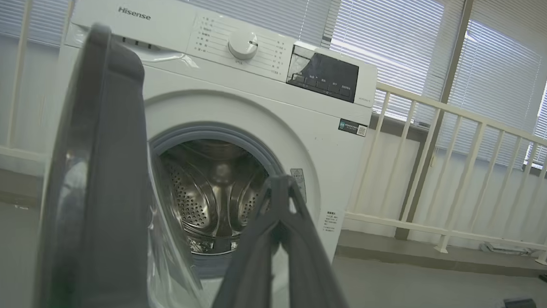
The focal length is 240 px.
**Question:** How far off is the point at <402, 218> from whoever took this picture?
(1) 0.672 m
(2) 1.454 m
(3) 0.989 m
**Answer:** 2

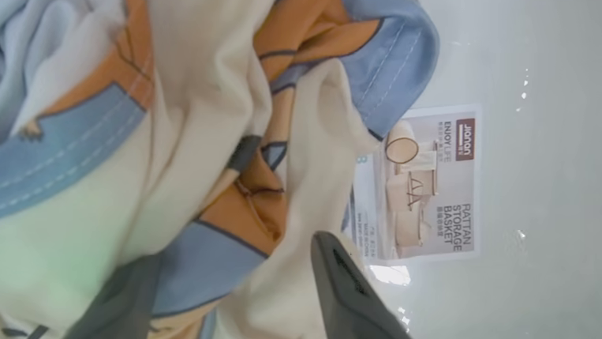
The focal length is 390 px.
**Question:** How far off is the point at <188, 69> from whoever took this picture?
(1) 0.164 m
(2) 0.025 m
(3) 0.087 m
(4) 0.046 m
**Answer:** 3

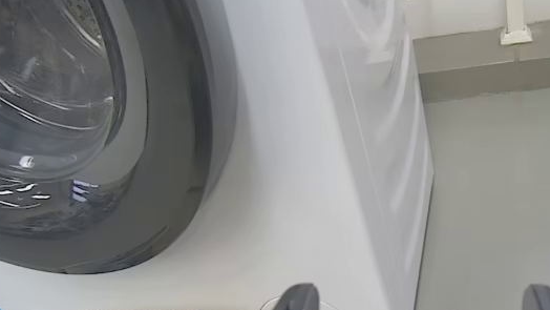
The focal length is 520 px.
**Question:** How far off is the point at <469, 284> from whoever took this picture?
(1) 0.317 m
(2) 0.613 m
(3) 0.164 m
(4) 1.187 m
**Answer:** 2

